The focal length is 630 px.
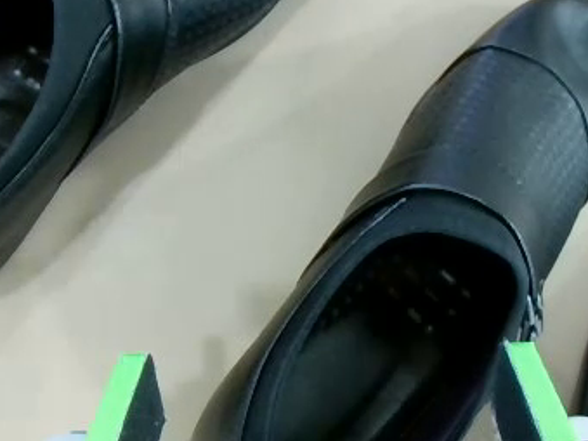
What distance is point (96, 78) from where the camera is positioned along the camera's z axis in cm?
17.5

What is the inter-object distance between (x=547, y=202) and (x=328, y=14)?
130mm

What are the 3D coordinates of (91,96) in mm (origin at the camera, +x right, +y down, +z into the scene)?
(-60, -36, 176)

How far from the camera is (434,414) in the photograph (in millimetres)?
186

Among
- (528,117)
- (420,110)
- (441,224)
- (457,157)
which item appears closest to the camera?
(441,224)

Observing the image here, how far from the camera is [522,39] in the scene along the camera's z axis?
0.24 metres

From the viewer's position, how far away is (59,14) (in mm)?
167

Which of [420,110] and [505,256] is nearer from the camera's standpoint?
[505,256]

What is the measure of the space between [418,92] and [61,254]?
171 mm

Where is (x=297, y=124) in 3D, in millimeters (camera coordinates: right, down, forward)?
(1, -41, 268)

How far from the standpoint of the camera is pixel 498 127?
21.5cm

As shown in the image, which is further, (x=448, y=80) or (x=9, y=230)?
(x=448, y=80)

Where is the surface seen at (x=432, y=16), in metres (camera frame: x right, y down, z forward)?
(0.065, -0.095, 0.279)

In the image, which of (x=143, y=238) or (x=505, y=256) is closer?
(x=505, y=256)

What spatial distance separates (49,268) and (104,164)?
5.0cm

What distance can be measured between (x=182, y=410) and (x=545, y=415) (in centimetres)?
17.9

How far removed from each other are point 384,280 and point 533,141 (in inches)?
3.17

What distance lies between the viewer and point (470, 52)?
0.25m

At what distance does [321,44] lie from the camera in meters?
0.27

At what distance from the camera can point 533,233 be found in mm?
204

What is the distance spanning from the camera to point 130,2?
182mm

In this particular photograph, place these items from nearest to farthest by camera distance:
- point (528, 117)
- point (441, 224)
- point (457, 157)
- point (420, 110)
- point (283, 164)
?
1. point (441, 224)
2. point (457, 157)
3. point (528, 117)
4. point (420, 110)
5. point (283, 164)

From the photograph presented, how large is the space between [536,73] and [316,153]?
0.10 meters
